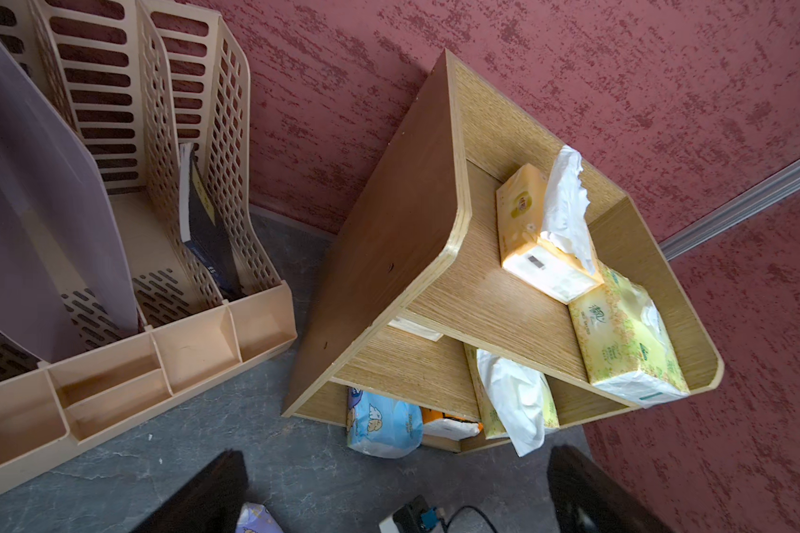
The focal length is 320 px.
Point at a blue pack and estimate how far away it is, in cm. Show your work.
Position in the image: (384, 420)
Edge pixels: (347, 418), (422, 436)
Span in pixels = √((422 - 347)² + (436 - 418)²) = 77 px
True span ≈ 11.6 cm
Distance = focal length · true span / span in pixels = 320 · 11.6 / 77 = 48.2 cm
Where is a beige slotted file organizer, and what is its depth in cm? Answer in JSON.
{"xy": [20, 425], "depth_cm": 30.0}
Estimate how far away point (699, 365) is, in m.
0.312
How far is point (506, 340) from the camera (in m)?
0.278
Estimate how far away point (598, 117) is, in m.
0.516
